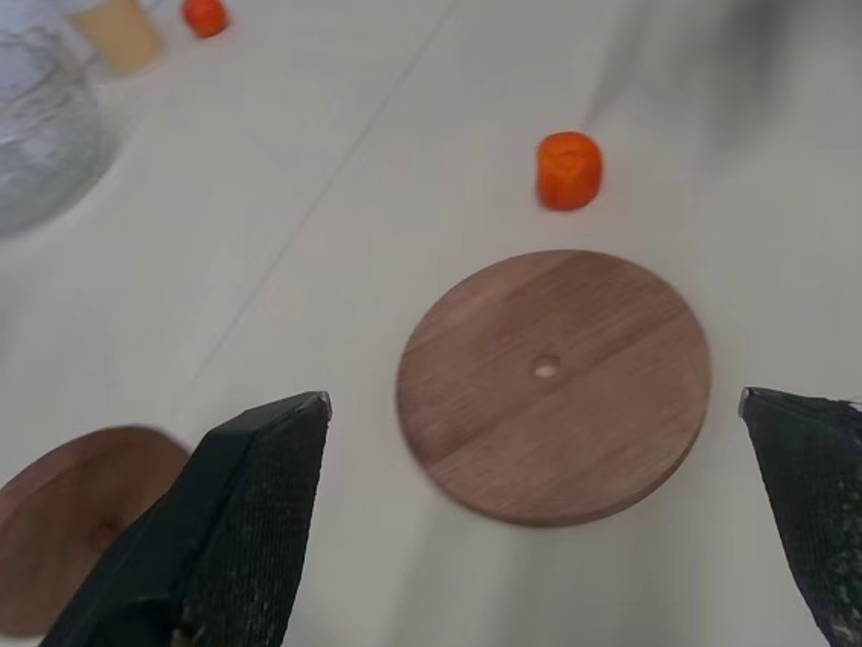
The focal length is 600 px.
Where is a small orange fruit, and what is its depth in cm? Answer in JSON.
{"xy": [570, 156], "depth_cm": 32.8}
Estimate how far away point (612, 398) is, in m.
0.263
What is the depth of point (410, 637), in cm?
23.8
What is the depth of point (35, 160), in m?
0.459
